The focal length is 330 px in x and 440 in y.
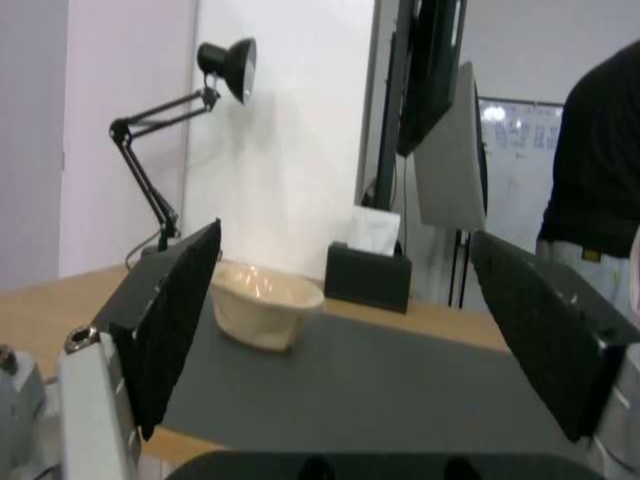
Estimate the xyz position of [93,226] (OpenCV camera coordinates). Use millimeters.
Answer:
(-733, -37, 1041)

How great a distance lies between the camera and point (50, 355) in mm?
378

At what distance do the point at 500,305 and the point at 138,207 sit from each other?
110.5 centimetres

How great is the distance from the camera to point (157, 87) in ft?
3.229

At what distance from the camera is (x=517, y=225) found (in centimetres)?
262.9

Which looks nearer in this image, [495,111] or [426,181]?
[426,181]

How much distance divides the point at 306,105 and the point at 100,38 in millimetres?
674

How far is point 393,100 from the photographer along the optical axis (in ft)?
3.372

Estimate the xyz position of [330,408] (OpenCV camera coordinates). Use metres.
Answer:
(0.013, 0.144, 0.370)

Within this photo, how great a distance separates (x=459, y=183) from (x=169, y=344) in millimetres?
2006

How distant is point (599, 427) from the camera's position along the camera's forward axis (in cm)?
7.8

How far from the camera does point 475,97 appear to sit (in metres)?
1.690

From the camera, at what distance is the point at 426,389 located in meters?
0.441

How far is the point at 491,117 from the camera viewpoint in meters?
2.590

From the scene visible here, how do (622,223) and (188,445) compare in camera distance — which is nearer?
(188,445)

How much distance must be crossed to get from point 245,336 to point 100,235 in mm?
836

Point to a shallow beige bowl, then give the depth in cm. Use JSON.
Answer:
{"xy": [265, 305], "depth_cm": 43.2}

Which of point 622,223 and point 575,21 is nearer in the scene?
point 622,223
